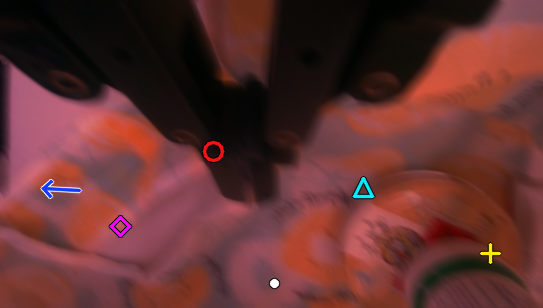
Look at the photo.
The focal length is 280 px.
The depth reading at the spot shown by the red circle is 8.6 centimetres.
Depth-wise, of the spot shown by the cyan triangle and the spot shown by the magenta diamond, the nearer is the spot shown by the cyan triangle.
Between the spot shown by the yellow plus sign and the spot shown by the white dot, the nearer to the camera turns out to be the spot shown by the yellow plus sign.
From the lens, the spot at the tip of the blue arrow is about 15.5 centimetres away.
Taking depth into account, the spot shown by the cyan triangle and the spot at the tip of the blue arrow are 17.3 centimetres apart.
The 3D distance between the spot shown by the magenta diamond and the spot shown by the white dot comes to 9.5 centimetres.
